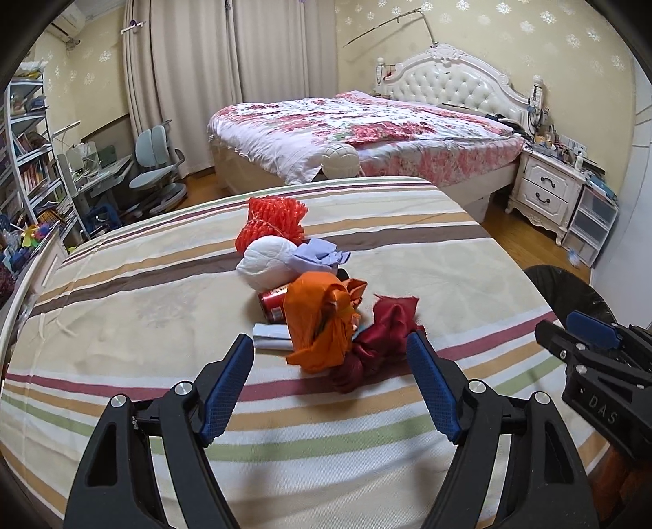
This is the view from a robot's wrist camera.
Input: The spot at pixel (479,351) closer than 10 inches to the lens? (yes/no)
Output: yes
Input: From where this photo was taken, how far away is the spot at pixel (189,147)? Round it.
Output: about 83 inches
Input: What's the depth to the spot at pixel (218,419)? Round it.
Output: about 3 inches
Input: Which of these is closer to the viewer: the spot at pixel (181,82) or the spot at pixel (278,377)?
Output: the spot at pixel (278,377)
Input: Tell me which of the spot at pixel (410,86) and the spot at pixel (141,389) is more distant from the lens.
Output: the spot at pixel (410,86)
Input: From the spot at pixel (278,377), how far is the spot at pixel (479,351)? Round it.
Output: about 6 inches
